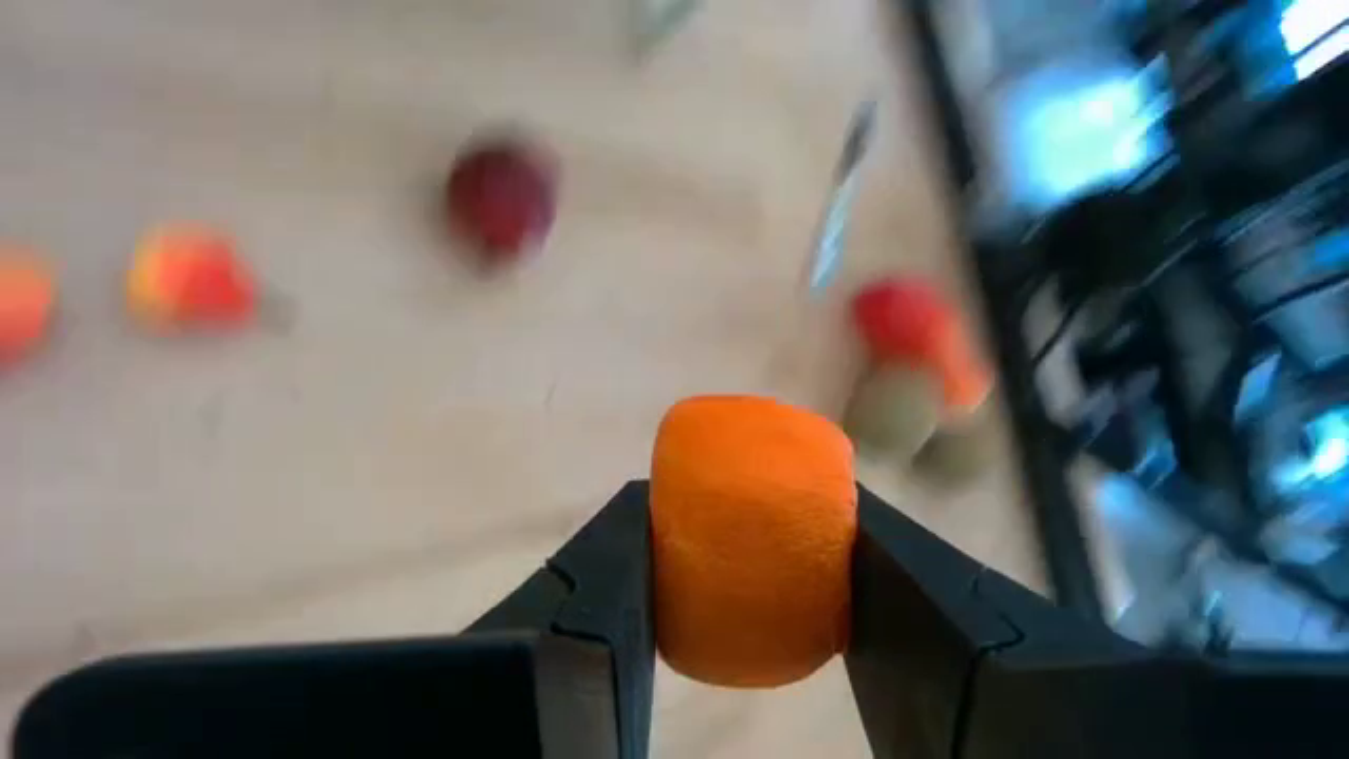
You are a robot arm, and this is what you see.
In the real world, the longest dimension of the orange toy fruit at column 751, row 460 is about 3.8 centimeters.
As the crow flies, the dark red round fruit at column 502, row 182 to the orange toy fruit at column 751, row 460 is 22.7 centimeters.
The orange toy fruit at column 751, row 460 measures 2.6 centimeters across.
